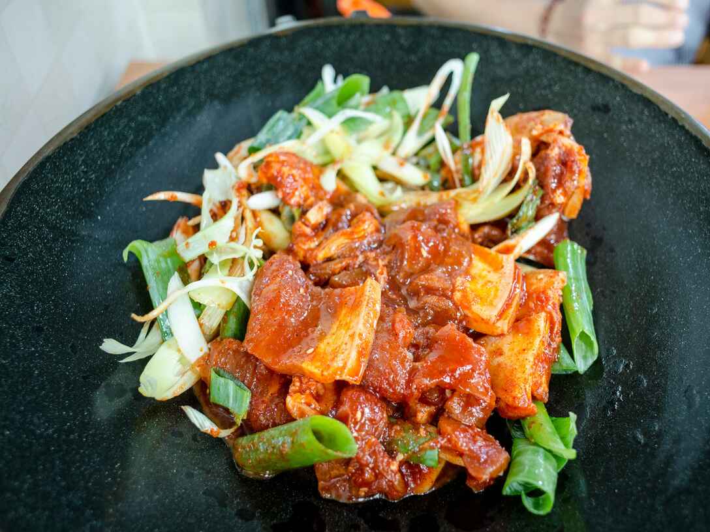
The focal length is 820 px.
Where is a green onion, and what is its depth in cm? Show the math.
Location: (578, 302)
Endpoints: (568, 240), (587, 368)
Apparent size = sqrt((587 - 568)^2 + (368 - 240)^2) = 129 px
True size: about 4.4 cm
Depth = focal length * true size / apparent size = 820 * 4.4 / 129 = 28.0 cm
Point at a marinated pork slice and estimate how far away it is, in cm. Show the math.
Location: (528, 347)
Endpoints: (508, 416), (549, 270)
Apparent size = sqrt((549 - 508)^2 + (416 - 270)^2) = 152 px
True size: about 4.8 cm
Depth = focal length * true size / apparent size = 820 * 4.8 / 152 = 25.9 cm
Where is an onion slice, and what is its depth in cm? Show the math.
Location: (185, 323)
Endpoints: (171, 275), (196, 360)
Apparent size = sqrt((196 - 171)^2 + (360 - 275)^2) = 89 px
True size: about 2.9 cm
Depth = focal length * true size / apparent size = 820 * 2.9 / 89 = 26.7 cm
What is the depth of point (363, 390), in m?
0.247
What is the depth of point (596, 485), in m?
0.230
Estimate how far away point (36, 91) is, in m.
0.321
